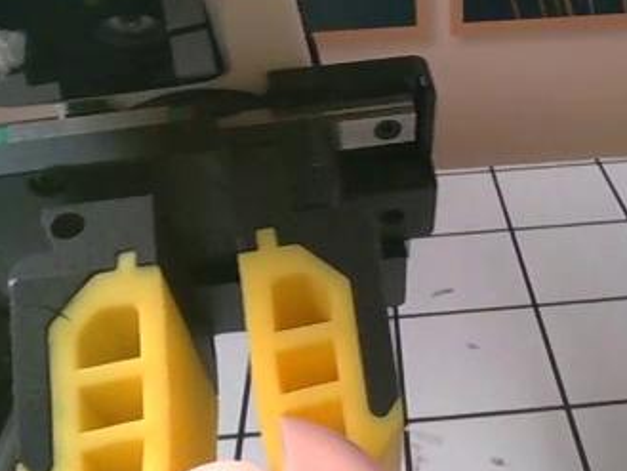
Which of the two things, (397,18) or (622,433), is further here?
(397,18)

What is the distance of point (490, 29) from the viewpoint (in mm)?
701

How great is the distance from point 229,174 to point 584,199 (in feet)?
1.777

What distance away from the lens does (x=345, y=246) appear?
0.138 meters

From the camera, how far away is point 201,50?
0.375ft

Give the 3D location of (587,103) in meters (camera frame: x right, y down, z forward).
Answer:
(0.273, -0.132, 0.731)

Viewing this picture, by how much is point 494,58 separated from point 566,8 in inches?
3.12

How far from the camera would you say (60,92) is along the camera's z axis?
11.8 centimetres

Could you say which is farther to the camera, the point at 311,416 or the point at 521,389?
the point at 521,389

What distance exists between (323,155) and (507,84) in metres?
0.623

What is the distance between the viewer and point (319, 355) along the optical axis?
136 millimetres

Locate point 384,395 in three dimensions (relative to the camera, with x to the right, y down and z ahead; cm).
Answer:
(1.2, 2.8, 13.1)

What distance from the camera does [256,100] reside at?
6.31 inches

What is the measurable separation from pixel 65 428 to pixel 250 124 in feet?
0.213

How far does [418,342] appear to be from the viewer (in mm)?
506

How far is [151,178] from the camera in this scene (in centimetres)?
15.1

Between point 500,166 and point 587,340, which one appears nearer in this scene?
point 587,340

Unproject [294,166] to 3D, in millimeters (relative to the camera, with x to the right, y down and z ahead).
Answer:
(-3, -13, 146)

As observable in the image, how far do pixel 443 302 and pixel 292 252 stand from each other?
0.416 m

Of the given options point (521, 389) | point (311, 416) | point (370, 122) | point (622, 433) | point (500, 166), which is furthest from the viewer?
point (500, 166)

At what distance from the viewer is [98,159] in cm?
14.8

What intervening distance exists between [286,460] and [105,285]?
0.049 m

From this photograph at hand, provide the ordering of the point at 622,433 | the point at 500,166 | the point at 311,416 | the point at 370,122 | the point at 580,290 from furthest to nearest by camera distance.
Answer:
the point at 500,166 > the point at 580,290 > the point at 622,433 > the point at 370,122 > the point at 311,416
